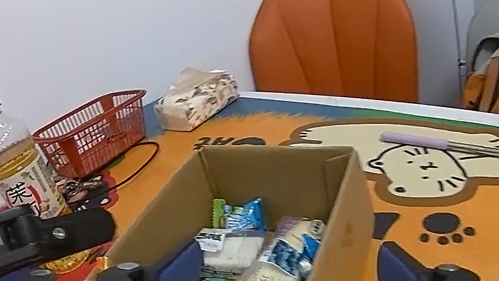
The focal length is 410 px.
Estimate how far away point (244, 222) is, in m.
0.377
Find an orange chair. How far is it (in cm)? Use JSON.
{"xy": [335, 35], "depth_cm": 114.8}
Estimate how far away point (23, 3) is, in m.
0.660
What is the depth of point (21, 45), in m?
0.679
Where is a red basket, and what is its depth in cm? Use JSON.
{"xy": [96, 132], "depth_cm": 63.0}
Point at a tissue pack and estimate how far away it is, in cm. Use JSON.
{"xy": [200, 101], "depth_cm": 70.4}
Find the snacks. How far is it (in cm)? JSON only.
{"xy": [269, 263], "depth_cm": 29.7}
